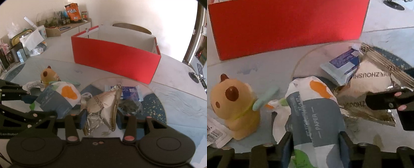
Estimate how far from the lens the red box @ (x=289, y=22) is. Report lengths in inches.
11.6
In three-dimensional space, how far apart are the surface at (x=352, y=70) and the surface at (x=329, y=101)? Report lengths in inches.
5.8
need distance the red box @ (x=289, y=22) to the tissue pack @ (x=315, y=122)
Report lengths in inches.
8.2
